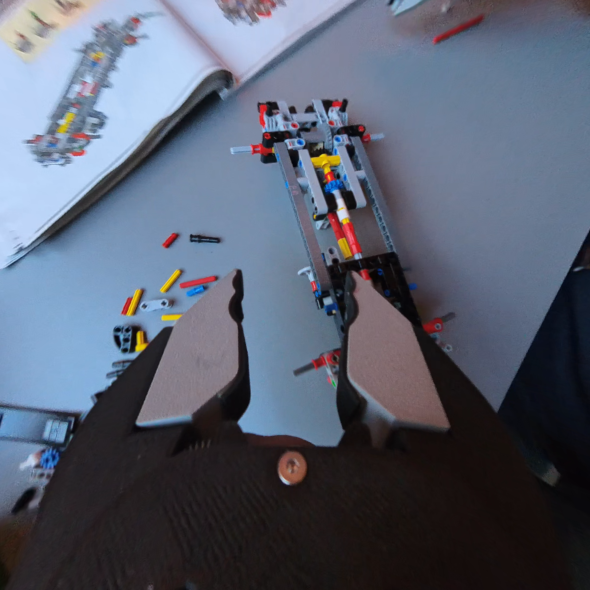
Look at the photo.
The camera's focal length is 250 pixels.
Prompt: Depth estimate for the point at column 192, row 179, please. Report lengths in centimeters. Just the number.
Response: 23.2

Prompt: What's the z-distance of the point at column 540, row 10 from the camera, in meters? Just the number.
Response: 0.270

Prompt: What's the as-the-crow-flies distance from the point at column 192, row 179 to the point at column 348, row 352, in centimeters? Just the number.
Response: 22.8

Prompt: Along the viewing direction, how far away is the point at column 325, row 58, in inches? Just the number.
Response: 10.0

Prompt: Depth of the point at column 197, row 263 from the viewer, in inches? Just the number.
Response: 8.7

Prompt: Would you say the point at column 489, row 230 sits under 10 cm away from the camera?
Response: Nope.

